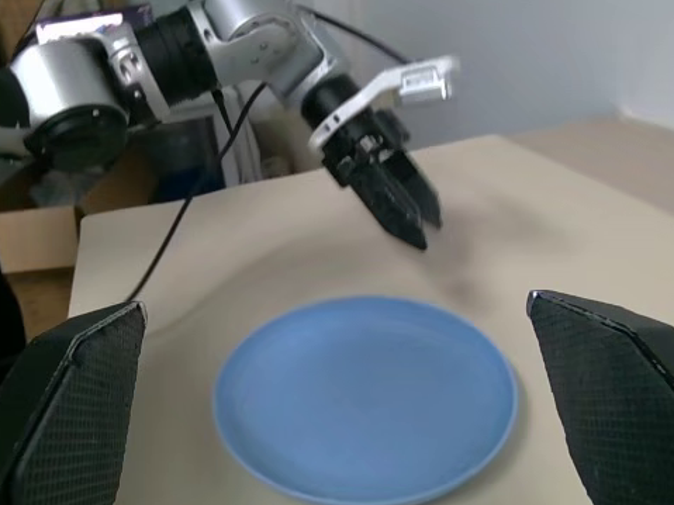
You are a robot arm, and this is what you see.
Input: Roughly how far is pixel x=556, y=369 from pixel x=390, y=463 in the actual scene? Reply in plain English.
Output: The 3D distance between pixel x=556, y=369 and pixel x=390, y=463 comes to 23.3 cm.
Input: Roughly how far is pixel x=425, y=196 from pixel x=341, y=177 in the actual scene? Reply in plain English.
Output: The 3D distance between pixel x=425, y=196 and pixel x=341, y=177 comes to 7.0 cm.
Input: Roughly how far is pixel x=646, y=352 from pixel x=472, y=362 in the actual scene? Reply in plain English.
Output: The 3D distance between pixel x=646, y=352 and pixel x=472, y=362 comes to 30.7 cm.
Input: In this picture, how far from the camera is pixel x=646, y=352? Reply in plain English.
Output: Seen from the camera, pixel x=646, y=352 lies at a depth of 7.4 cm.
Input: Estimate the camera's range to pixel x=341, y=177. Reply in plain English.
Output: The depth of pixel x=341, y=177 is 42.9 cm.
